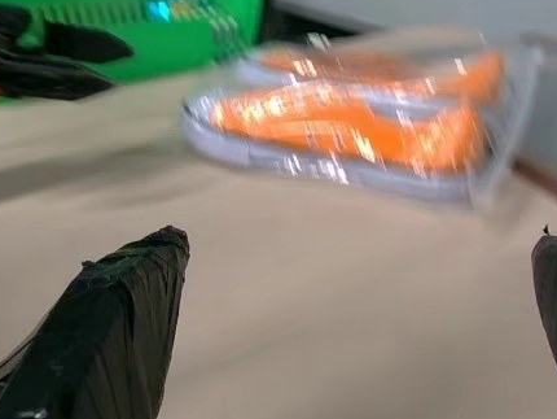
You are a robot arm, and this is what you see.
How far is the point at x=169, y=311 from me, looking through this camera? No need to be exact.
4 inches.

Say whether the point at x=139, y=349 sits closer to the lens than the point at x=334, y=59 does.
Yes.

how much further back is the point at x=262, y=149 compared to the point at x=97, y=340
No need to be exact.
13 inches.

